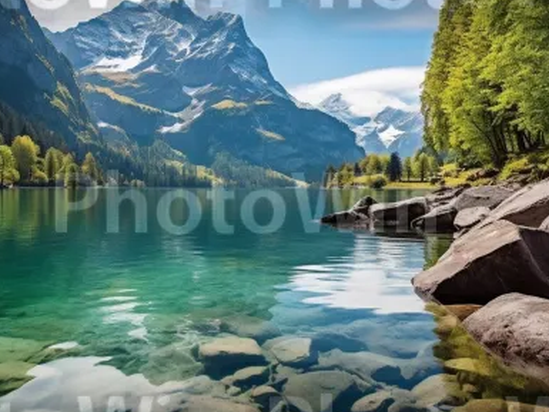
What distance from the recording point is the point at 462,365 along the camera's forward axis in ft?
30.7

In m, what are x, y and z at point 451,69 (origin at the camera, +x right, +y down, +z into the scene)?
(19.85, -15.46, 55.61)

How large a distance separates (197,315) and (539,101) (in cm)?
3004

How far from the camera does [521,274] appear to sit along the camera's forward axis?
12.7 metres

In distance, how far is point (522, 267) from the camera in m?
12.7

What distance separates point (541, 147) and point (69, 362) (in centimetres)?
5013

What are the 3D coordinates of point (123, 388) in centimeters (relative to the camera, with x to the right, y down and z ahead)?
(-259, 312, 810)

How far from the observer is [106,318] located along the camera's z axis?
1256cm

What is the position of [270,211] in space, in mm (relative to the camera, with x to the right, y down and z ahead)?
(-719, 817, 67782)

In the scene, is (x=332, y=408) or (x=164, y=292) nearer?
(x=332, y=408)

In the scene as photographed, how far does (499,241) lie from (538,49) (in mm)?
20704

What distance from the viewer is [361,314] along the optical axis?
13.6 metres

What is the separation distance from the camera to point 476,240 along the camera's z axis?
49.9ft

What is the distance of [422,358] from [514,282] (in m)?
4.41

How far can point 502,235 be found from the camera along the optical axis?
13.7 m

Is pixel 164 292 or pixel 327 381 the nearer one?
pixel 327 381

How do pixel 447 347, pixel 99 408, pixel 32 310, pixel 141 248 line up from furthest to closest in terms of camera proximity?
pixel 141 248, pixel 32 310, pixel 447 347, pixel 99 408

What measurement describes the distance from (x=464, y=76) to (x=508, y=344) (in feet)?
149

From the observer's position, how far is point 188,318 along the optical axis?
42.0 feet

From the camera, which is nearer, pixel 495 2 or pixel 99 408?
pixel 99 408

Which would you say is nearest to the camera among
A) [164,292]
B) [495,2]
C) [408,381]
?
[408,381]

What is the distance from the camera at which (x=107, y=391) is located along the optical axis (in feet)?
26.2

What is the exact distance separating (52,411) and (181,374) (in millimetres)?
2367
